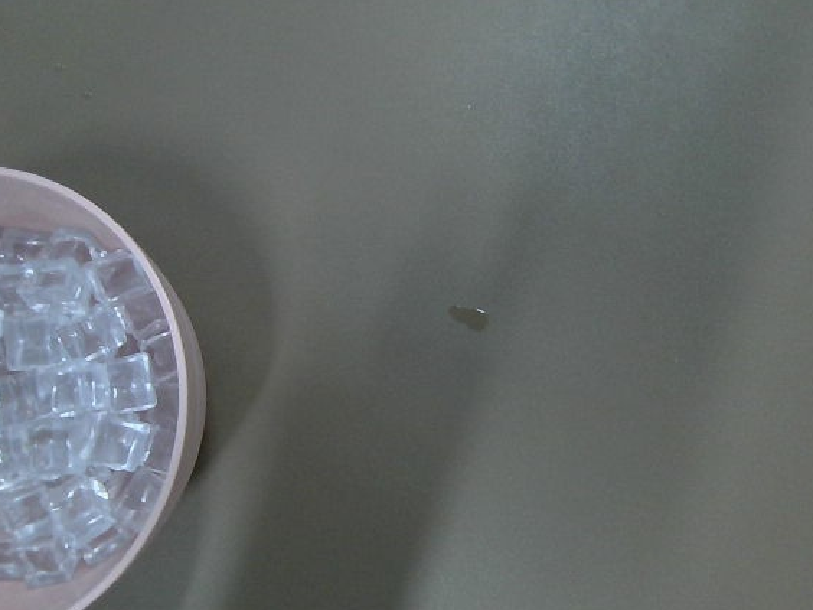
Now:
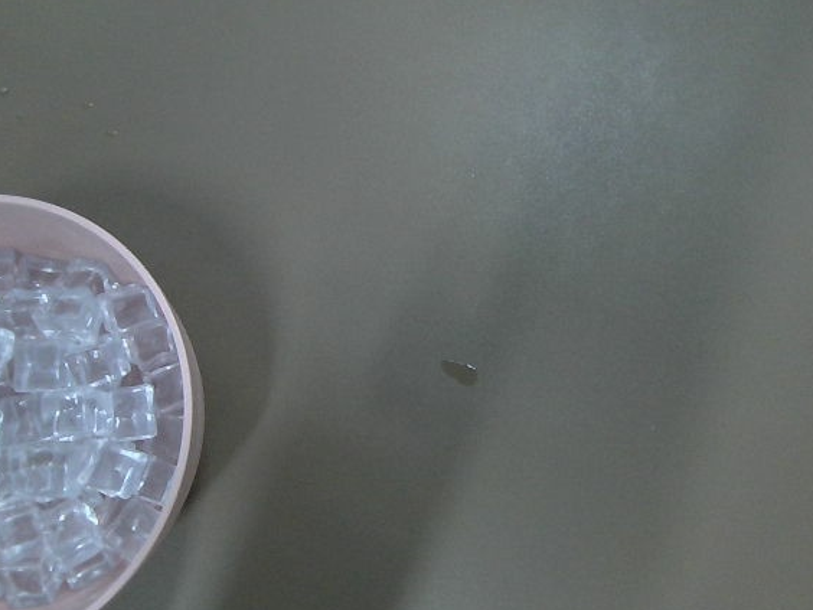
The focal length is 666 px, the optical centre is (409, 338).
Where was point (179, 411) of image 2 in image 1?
[176, 378]
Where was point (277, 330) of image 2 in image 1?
[276, 288]
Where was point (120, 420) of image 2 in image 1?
[118, 391]
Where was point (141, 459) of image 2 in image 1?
[145, 429]
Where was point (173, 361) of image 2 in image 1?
[167, 327]
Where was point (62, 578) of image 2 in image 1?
[79, 555]
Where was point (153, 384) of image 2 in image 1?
[149, 352]
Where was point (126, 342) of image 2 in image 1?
[118, 311]
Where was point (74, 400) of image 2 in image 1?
[69, 374]
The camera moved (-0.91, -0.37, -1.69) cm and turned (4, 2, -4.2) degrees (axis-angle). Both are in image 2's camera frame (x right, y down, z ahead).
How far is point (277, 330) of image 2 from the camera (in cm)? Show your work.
Same point in image 1: (276, 288)
Lens distortion: small
Without the rotation = (276, 288) rotated by (-4, -2, 4.2) degrees = (254, 324)
Shift in x = 254 − 277 = -23 px
Pixels from centre = 254 − 409 = -155 px
Depth = (focal length × move right − pixels from centre × move ahead) ÷ shift = (666 × (-0.91) − (-155) × (-1.69)) ÷ (-23) = (-606.06 − 261.95) ÷ (-23) = -868.01 ÷ (-23) = 37.7 cm
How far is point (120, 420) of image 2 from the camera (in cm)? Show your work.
Same point in image 1: (118, 391)
Lens distortion: small
Without the rotation = (118, 391) rotated by (-4, -2, 4.2) degrees = (83, 416)
Shift in x = 83 − 120 = -37 px
Pixels from centre = 83 − 409 = -326 px
Depth = (focal length × move right − pixels from centre × move ahead) ÷ shift = (666 × (-0.91) − (-326) × (-1.69)) ÷ (-37) = (-606.06 − 550.94) ÷ (-37) = -1157 ÷ (-37) = 31.3 cm
